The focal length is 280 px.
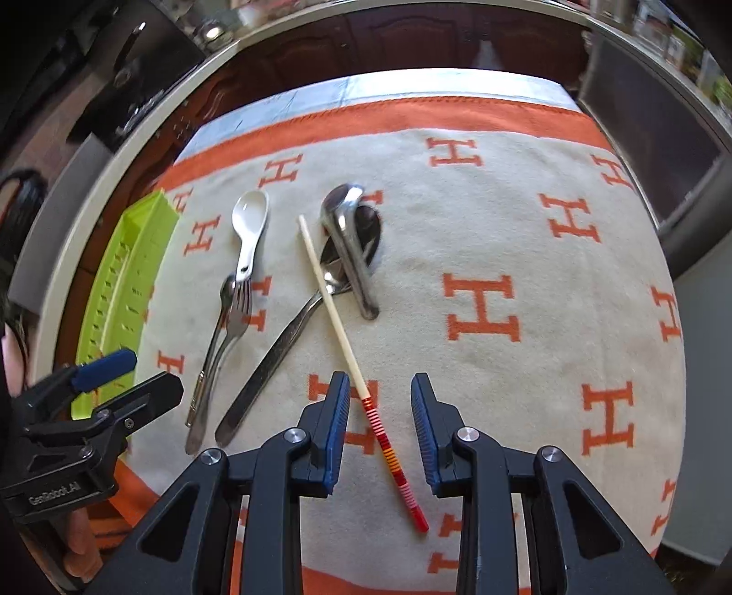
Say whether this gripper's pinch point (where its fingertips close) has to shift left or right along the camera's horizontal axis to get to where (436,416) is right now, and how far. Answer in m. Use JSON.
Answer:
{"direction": "right", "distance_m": 0.019}

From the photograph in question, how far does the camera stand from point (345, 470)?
0.152 meters

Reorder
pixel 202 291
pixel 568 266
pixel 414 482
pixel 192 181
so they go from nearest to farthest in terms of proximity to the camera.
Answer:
pixel 414 482
pixel 568 266
pixel 202 291
pixel 192 181

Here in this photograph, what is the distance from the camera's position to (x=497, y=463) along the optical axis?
0.209ft

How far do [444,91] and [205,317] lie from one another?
1.226 ft

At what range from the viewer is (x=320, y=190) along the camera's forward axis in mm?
230

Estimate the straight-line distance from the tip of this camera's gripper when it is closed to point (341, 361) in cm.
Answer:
5.3

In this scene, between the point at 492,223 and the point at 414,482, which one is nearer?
the point at 414,482

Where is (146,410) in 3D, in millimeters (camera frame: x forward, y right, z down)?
(100, -119, 49)

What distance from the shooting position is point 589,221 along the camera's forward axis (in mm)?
170

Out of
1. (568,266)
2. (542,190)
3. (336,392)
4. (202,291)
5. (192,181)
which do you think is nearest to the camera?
(336,392)

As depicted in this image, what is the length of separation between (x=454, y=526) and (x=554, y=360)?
4.62 inches

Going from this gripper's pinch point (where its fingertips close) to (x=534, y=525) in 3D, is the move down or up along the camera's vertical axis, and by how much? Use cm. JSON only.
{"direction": "down", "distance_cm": 2.2}

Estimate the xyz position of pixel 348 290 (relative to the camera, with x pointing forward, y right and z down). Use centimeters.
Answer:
(19.0, -2.1, -1.6)

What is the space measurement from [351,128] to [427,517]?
35.1 cm

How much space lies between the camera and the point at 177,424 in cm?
18.5

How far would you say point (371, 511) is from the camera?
5.51 inches

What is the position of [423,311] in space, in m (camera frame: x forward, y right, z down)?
(0.175, 0.028, -0.002)

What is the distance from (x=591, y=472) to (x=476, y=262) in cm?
16.3

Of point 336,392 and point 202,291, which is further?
point 202,291

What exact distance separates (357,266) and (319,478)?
0.448 ft

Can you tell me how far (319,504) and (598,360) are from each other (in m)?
0.202

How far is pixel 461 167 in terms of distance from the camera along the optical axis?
8.22 inches

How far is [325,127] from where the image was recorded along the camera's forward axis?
0.269m

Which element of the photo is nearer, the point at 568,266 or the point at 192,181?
the point at 568,266

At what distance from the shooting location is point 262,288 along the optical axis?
0.681ft

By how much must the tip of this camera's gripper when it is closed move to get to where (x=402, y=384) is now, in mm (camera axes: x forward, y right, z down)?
(34, 13, 5)
